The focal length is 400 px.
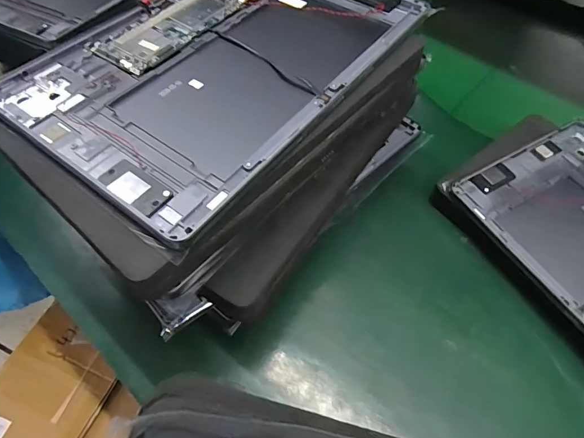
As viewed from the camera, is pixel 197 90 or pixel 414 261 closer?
pixel 197 90

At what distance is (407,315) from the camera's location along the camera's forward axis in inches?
12.34

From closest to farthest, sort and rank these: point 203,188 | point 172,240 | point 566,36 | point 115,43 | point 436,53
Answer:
point 172,240 → point 203,188 → point 115,43 → point 436,53 → point 566,36

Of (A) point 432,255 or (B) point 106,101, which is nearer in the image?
(B) point 106,101

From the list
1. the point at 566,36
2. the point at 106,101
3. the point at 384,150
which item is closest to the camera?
the point at 106,101

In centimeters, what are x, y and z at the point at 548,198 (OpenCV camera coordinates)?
(21.6, -1.8, 34.4)

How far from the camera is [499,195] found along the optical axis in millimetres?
345

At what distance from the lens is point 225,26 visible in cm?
27.9

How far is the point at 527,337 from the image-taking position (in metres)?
0.304

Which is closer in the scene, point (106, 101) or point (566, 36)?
point (106, 101)

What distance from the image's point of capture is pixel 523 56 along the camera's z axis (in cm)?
63.1

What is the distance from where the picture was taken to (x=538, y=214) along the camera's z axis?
1.103 feet

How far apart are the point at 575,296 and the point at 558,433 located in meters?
0.093

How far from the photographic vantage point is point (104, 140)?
21.8 centimetres

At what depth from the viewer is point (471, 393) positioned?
291 mm

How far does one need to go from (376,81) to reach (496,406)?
0.237m

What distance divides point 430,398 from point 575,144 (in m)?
0.270

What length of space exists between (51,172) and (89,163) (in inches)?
0.74

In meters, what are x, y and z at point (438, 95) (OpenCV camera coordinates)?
(0.164, -0.139, 0.450)

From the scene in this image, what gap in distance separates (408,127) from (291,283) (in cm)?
16.7

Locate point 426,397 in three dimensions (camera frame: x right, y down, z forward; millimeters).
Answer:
(94, 124, 288)

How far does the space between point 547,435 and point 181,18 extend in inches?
14.90

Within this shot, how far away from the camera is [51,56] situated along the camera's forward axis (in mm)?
249
